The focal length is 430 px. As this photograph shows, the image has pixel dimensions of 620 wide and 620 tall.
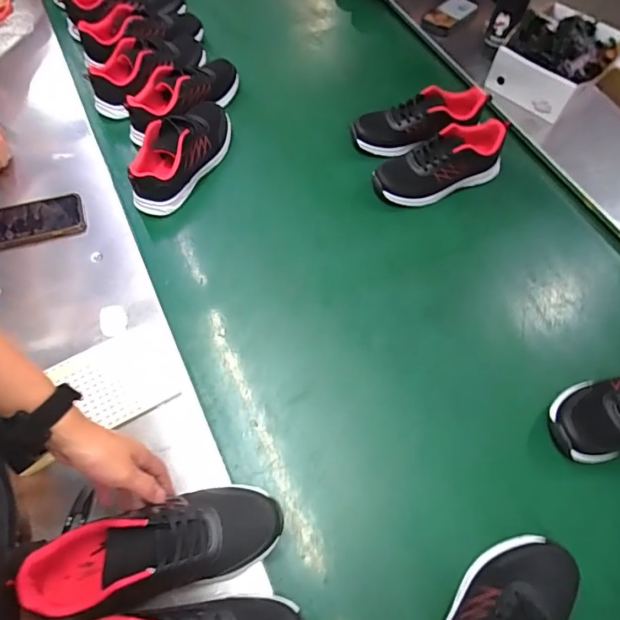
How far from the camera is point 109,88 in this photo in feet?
2.743

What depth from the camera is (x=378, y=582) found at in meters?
0.541

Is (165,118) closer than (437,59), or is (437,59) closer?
(165,118)

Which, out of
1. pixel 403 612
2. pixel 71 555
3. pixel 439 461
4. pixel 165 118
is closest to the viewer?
pixel 71 555

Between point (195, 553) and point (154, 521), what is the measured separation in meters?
0.054

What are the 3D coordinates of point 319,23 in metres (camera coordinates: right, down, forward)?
(0.023, -0.736, 1.107)

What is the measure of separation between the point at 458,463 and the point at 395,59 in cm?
98.8

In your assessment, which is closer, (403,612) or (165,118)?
(403,612)

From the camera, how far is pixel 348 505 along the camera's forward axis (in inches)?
22.90

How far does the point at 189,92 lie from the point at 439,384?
713mm

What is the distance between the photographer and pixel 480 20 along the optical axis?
1088 mm

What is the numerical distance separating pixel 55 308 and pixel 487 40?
1.203 meters

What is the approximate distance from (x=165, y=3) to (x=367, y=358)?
3.034 ft

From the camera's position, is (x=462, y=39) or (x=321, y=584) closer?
(x=321, y=584)

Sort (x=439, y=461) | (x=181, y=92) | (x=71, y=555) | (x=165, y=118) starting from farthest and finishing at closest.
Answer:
1. (x=181, y=92)
2. (x=165, y=118)
3. (x=439, y=461)
4. (x=71, y=555)

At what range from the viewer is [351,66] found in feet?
3.827

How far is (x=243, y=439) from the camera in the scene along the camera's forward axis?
0.601 meters

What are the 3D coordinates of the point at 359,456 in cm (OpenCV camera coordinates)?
(6.9, 20.7, 60.7)

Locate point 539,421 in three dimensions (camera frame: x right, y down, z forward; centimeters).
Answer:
(32.7, 15.9, 61.3)

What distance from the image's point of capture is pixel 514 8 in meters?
0.923

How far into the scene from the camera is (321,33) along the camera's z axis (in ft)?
3.643

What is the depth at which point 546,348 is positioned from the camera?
26.89 inches

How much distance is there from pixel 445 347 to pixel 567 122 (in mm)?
574
